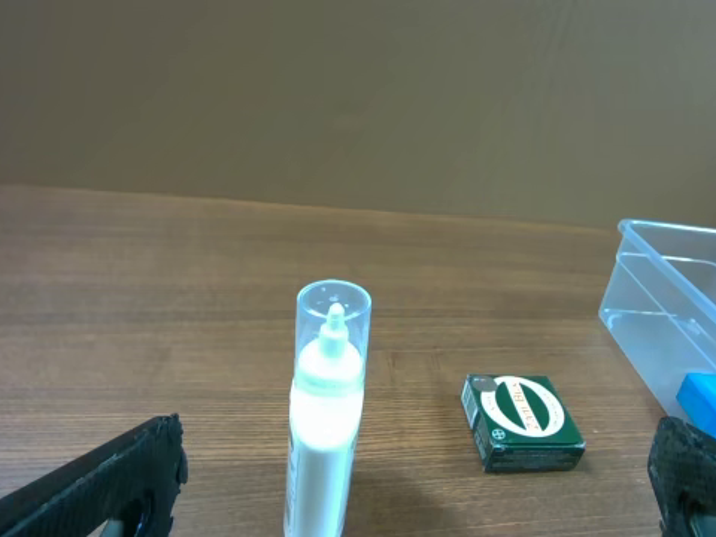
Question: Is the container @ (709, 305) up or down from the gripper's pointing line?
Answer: Down.

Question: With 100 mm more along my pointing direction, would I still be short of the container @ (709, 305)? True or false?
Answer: True.

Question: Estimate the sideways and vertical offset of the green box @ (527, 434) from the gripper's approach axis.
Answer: Right by 67 mm and down by 152 mm.

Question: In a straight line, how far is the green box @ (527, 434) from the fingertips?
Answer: Around 227 mm.

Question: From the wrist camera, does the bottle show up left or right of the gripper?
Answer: Left.

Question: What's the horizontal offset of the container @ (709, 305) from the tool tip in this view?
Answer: Right by 198 mm.

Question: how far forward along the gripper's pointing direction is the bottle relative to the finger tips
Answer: Around 72 mm.

